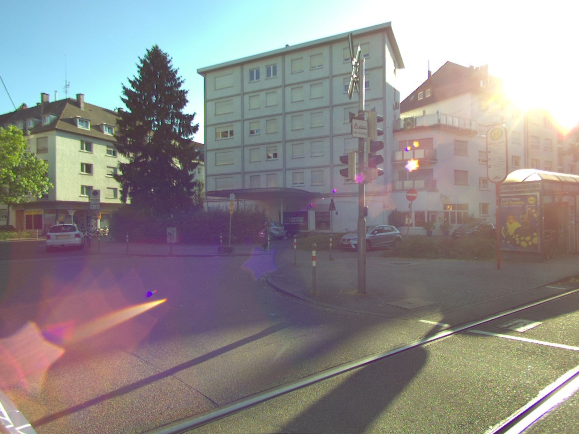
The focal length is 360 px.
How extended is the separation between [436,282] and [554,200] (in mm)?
8504

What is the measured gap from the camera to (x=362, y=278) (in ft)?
30.5

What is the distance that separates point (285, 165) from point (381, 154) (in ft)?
32.9

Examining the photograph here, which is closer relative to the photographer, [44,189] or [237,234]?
[237,234]

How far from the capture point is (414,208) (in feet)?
115

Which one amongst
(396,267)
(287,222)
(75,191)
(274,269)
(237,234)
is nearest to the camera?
(396,267)

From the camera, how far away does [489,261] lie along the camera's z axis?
11934 mm

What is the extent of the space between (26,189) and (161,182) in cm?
2095

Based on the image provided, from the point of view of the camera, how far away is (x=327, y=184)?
36208 mm

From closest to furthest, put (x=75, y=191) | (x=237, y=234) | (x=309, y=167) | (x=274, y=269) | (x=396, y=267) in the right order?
1. (x=396, y=267)
2. (x=274, y=269)
3. (x=237, y=234)
4. (x=309, y=167)
5. (x=75, y=191)

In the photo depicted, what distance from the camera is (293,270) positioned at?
1141 centimetres

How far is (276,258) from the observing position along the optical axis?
18.2 meters

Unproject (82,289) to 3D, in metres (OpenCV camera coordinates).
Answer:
(-5.27, 1.80, 9.04)

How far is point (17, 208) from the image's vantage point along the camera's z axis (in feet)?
126

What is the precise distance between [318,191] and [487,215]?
62.3 ft

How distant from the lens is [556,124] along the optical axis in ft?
159

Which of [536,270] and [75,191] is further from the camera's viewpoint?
[75,191]

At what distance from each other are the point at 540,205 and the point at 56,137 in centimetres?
4724

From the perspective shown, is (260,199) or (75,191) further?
(75,191)

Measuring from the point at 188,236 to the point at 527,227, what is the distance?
1904 centimetres

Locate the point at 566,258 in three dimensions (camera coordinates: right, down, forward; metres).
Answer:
(8.98, 1.30, 11.97)

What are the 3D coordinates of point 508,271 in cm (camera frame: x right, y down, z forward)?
(561, 135, 943)

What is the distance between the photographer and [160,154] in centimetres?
2563
